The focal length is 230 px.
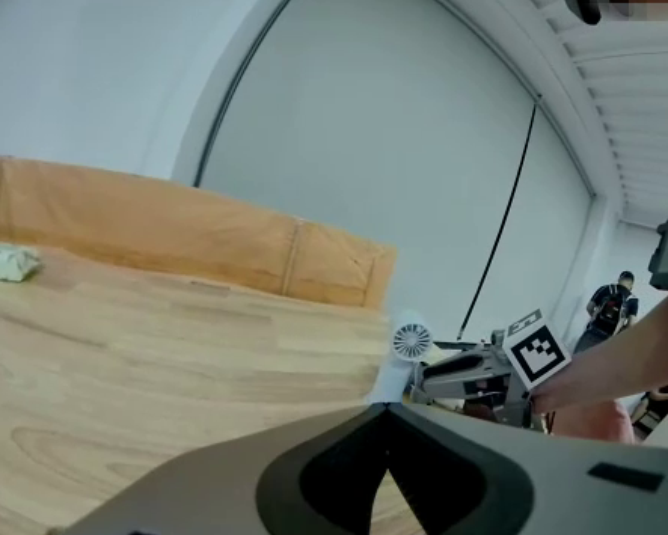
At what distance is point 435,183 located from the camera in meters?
1.152

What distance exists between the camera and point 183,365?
1.047ft

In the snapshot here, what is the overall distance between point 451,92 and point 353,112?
63.6 cm

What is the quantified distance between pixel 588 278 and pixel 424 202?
281.6 cm

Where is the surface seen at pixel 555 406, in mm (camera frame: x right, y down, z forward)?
(275, 174, 171)

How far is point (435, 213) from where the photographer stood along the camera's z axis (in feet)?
3.921

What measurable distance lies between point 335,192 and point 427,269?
688 millimetres

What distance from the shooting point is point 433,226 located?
1.212 meters

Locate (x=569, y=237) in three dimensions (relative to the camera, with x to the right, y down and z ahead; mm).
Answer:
(2524, -421, 1695)

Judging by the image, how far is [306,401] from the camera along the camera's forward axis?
0.316 m

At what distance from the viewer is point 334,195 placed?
104.2 centimetres

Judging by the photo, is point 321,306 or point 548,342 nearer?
point 548,342

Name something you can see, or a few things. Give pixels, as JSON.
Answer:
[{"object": "tan panel", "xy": [168, 229]}, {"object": "fan", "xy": [412, 341]}]

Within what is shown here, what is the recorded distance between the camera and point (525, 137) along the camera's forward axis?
48.78 inches

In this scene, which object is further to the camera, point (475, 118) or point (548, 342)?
point (475, 118)

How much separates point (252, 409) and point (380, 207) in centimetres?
102.8

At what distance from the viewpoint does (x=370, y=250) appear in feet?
2.920

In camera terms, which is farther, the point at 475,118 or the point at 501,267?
the point at 501,267
